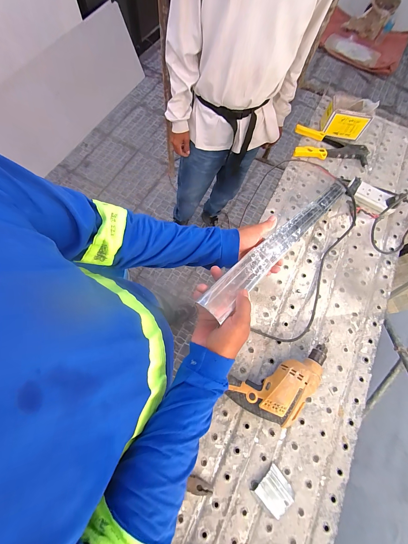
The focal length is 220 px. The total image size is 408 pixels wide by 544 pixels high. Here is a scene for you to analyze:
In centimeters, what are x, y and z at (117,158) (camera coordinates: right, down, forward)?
(-72.9, -95.1, 185.6)

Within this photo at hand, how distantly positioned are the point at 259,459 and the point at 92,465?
41.3cm

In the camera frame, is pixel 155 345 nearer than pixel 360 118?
Yes

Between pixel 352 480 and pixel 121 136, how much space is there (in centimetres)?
253.9

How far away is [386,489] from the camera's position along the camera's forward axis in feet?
2.080

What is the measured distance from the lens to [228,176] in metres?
1.112

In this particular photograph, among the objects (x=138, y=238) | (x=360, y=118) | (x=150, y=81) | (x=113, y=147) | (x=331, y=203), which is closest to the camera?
(x=138, y=238)

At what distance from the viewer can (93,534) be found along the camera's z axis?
0.740ft

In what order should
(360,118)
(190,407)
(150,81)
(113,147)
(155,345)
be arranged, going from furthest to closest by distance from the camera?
(150,81) → (113,147) → (360,118) → (155,345) → (190,407)

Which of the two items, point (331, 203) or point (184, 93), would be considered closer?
point (331, 203)

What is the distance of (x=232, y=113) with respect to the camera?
0.793 metres

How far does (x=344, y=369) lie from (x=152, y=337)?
0.495 meters

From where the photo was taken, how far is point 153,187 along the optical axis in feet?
5.797

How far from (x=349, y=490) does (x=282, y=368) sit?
23.70 inches

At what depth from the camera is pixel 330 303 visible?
592mm

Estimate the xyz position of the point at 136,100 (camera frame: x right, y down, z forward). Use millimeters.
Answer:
(-638, -1617, 2100)

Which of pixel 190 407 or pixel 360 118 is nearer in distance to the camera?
pixel 190 407

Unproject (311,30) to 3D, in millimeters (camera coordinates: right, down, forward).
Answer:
(329, -739, 686)

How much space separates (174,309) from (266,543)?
102.1 cm

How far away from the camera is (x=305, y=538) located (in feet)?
1.410

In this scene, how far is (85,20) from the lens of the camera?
1528 millimetres

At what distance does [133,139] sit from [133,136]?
33 millimetres

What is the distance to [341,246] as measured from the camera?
0.660 metres
